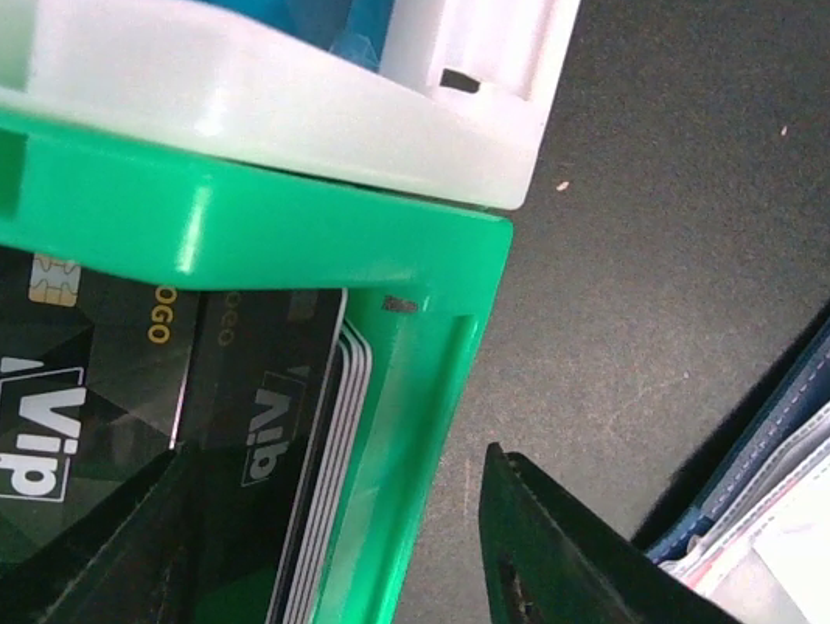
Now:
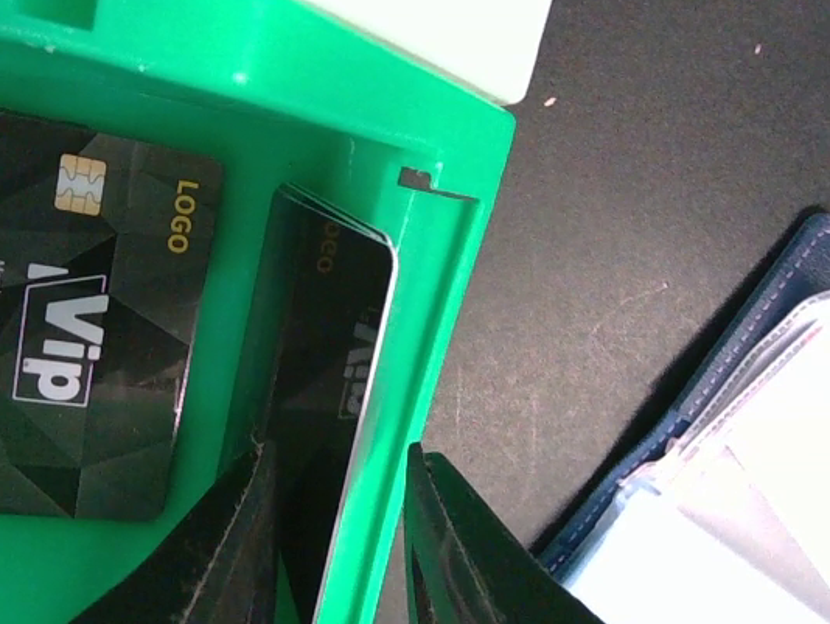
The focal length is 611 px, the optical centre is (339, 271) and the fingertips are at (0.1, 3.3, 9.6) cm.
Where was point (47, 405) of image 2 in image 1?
[21, 501]
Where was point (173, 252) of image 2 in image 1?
[153, 343]
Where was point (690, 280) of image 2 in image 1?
[713, 369]
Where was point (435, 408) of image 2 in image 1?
[442, 501]
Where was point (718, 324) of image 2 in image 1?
[743, 416]
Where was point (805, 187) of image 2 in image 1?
out of view
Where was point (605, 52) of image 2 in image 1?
[621, 134]
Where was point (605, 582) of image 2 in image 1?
out of view
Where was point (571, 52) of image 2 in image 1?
[584, 135]
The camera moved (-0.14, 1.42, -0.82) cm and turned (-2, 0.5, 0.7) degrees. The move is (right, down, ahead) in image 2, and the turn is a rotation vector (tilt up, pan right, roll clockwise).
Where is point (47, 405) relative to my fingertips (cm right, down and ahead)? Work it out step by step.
Same point in image 1: (21, 501)
Lens distortion: small
Corrected for the turn = (21, 501) rotated by (2, -0.5, -0.7) degrees = (21, 482)
Disparity in y = 482 - 405 = 77 px
Pixels from centre = 482 - 271 = 211 px
Depth = (focal length · move down - pixels from centre · move ahead) / disparity = (611 · 1.42 - 211 · (-0.82)) / 77 = (867.62 - (-173.02)) / 77 = 1040.64 / 77 = 13.5 cm
Right of the camera = (x - centre x) · depth / focal length = (47 - 339) · 13.5 / 611 = -6.5 cm
Down from the camera = (y - centre y) · depth / focal length = (405 - 271) · 13.5 / 611 = 3.0 cm
From the fingertips = (right, down, depth) - fingertips = (-6.5, 3.0, 13.5) - (0.1, 3.3, 9.6) = (-6.6, -0.3, 3.9) cm
Is that point where the fingertips would close? no
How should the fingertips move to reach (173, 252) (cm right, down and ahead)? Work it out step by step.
Same point in image 1: (153, 343)
Lens distortion: small
Corrected for the turn = (153, 343) rotated by (2, -0.5, -0.7) degrees = (149, 324)
Disparity in y = 324 - 252 = 72 px
Pixels from centre = 324 - 271 = 53 px
Depth = (focal length · move down - pixels from centre · move ahead) / disparity = (611 · 1.42 - 53 · (-0.82)) / 72 = (867.62 - (-43.46)) / 72 = 911.08 / 72 = 12.7 cm
Right of the camera = (x - centre x) · depth / focal length = (173 - 339) · 12.7 / 611 = -3.5 cm
Down from the camera = (y - centre y) · depth / focal length = (252 - 271) · 12.7 / 611 = -0.4 cm
From the fingertips = (right, down, depth) - fingertips = (-3.5, -0.4, 12.7) - (0.1, 3.3, 9.6) = (-3.6, -3.7, 3.1) cm
Is that point where the fingertips would close? no
